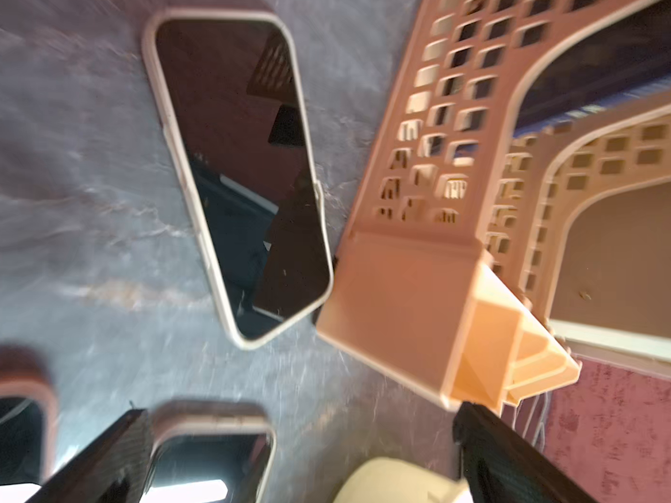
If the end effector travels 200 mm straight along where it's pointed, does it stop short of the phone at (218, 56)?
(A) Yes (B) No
(B)

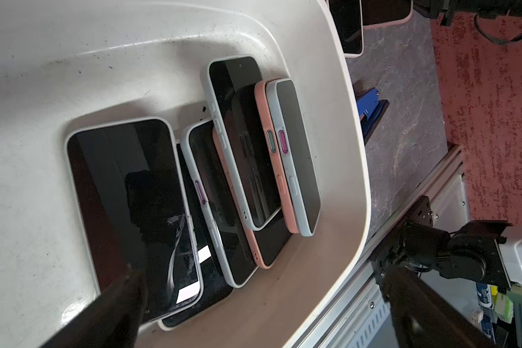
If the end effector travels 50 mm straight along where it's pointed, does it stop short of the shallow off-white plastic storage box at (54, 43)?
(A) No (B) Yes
(B)

